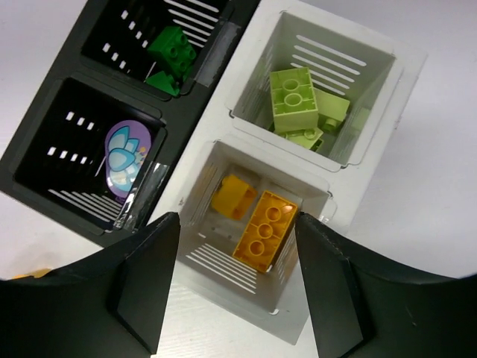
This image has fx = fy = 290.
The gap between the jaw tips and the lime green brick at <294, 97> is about 12 centimetres.
